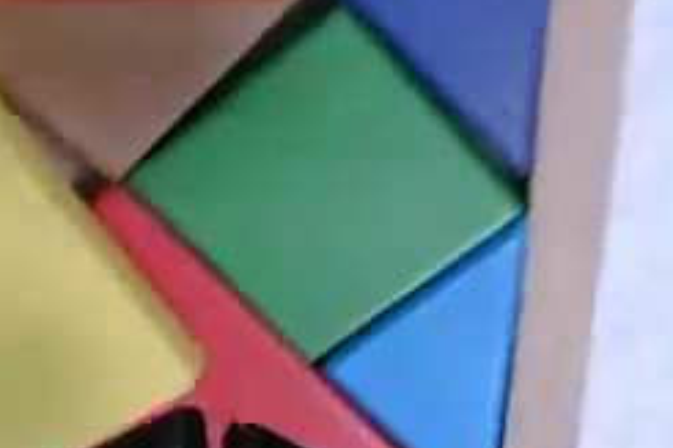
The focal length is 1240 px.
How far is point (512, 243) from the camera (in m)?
0.157
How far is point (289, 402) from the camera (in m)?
0.169
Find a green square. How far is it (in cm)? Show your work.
Pixel: (328, 185)
Edges: (228, 279), (430, 96)
Size in pixels = √((430 - 228)² + (279 - 96)²) = 273 px
Real size ≈ 3.5 cm
Depth = focal length · real size / size in pixels = 1240 · 3.5 / 273 = 15.9 cm
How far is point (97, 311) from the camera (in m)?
0.161
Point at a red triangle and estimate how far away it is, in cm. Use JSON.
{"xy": [254, 383], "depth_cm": 16.8}
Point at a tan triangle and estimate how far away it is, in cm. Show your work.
Pixel: (108, 70)
Edges: (115, 0), (118, 176)
Size in pixels = √((118 - 115)² + (176 - 0)²) = 176 px
Real size ≈ 2.2 cm
Depth = focal length · real size / size in pixels = 1240 · 2.2 / 176 = 15.5 cm
